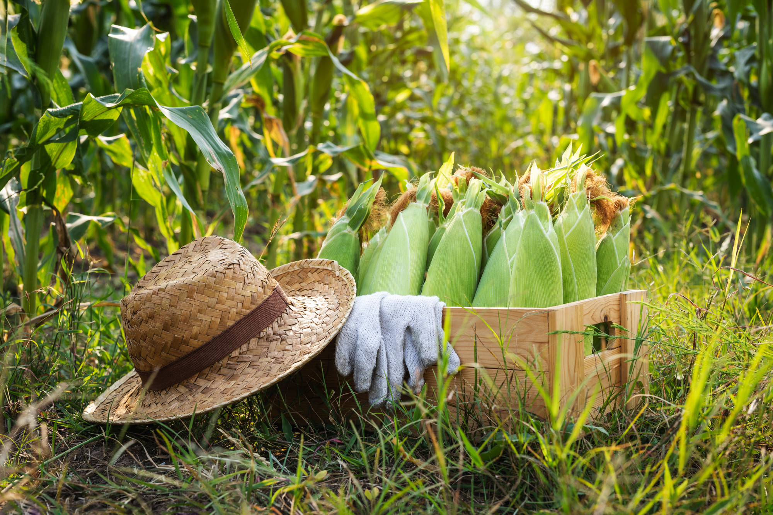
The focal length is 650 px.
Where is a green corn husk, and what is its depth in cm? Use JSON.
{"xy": [537, 254], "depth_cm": 79.7}
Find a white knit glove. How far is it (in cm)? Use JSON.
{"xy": [391, 344], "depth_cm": 78.1}
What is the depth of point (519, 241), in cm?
81.5
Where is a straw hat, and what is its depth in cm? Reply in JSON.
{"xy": [219, 331], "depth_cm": 75.4}
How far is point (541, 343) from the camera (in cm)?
73.8
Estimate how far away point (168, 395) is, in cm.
76.4
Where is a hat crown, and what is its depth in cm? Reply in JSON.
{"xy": [191, 299], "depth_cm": 73.7}
